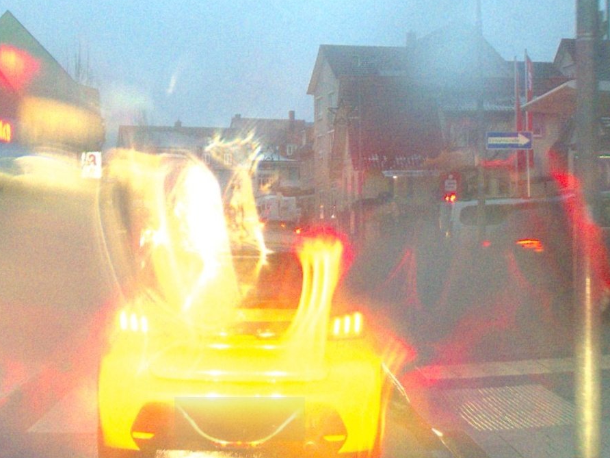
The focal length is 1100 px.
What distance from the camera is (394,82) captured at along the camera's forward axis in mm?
64898

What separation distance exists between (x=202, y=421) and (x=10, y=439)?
2.35 metres

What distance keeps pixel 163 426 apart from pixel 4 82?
54749mm

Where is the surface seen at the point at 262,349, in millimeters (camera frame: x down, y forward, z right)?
(626, 6030, -234)

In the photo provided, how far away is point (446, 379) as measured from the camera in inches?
417

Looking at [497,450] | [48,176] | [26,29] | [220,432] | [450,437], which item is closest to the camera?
[220,432]

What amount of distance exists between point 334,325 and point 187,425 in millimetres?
954

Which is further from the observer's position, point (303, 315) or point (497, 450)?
point (497, 450)

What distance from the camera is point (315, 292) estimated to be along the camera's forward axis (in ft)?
20.3

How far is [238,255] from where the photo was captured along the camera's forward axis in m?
6.42

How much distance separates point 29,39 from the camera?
6879 centimetres

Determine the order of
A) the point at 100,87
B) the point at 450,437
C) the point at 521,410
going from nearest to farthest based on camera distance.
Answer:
1. the point at 450,437
2. the point at 521,410
3. the point at 100,87

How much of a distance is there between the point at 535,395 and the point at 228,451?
13.5 feet

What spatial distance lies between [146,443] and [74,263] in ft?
82.7

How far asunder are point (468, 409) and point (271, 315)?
3347mm

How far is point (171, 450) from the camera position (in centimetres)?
597

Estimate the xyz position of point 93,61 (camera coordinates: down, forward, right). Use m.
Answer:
(-5.35, 36.73, -7.10)

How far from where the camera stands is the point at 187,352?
6.01m

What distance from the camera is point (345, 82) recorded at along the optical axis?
212ft

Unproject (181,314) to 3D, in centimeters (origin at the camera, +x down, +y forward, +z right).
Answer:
(45, 606, -68)

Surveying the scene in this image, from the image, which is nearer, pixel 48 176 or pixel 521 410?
pixel 521 410

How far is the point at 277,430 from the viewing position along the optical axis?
5925mm

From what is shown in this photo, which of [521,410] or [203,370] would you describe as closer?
[203,370]
